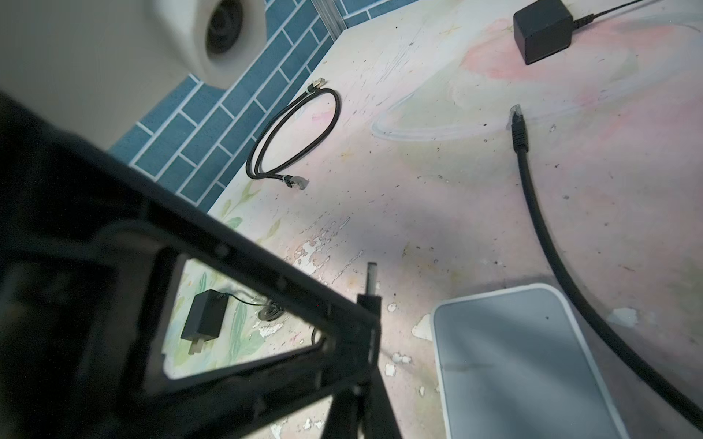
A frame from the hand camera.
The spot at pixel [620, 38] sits 20.2 cm from the camera.
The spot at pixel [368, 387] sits 7.7 cm from the camera.
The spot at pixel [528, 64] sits 23.9 cm from the camera.
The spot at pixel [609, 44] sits 20.5 cm from the camera.
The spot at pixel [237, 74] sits 7.7 cm from the camera.
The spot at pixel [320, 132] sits 40.0 cm from the camera.
